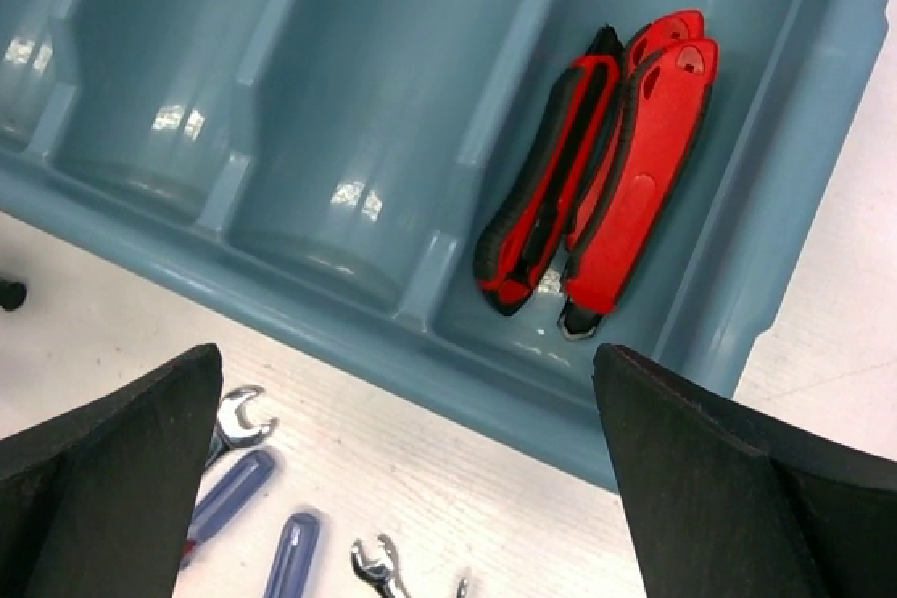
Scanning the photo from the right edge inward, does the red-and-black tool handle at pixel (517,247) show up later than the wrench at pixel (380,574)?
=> no
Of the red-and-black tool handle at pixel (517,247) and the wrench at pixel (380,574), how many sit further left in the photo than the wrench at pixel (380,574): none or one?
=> none
